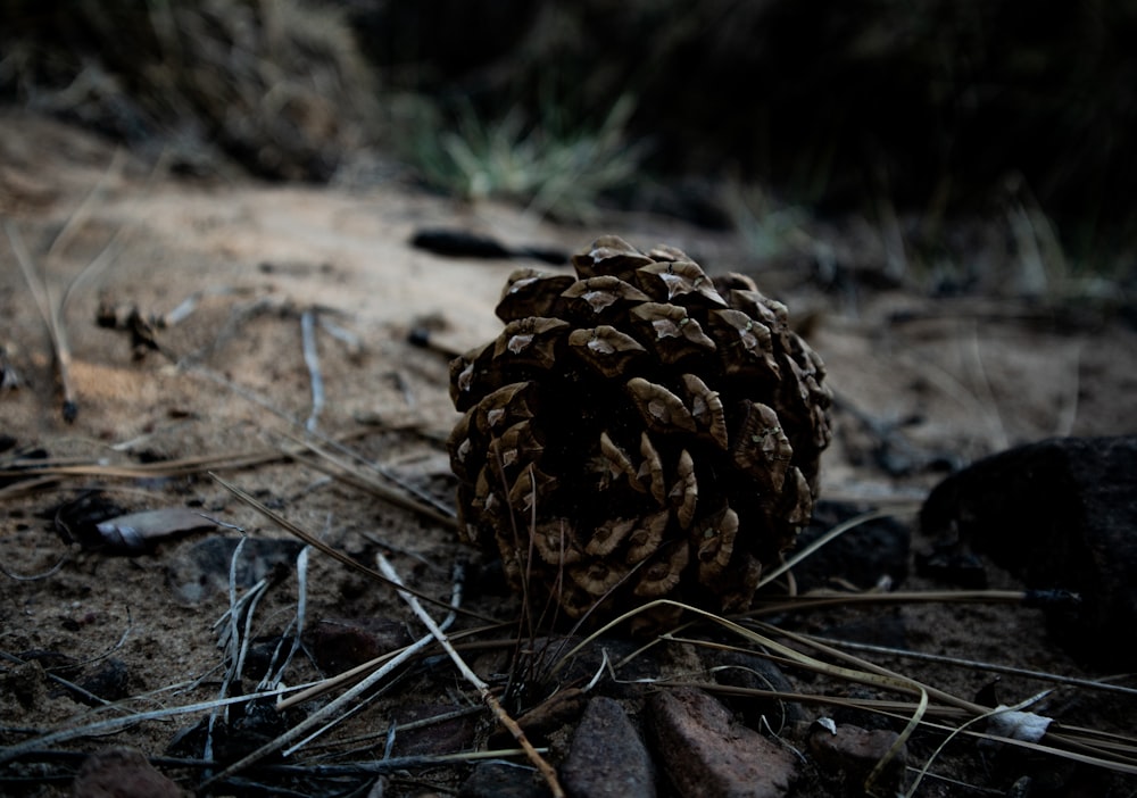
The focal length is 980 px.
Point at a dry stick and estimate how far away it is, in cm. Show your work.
Location: (325, 547)
Endpoints: (209, 474), (496, 622)
Apparent span = √((496 − 209)² + (622 − 474)²) = 323 px
True span ≈ 5.8 cm
Distance from the camera = focal length × true span / apparent span = 980 × 5.8 / 323 = 17.6 cm
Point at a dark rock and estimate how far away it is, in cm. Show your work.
Location: (216, 560)
Endpoints: (169, 579), (303, 546)
Apparent span = √((303 − 169)² + (579 − 546)²) = 138 px
True span ≈ 2.6 cm
Distance from the camera = focal length × true span / apparent span = 980 × 2.6 / 138 = 18.5 cm
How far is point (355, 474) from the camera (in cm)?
21.3
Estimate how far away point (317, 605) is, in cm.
18.2
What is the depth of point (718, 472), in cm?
17.4
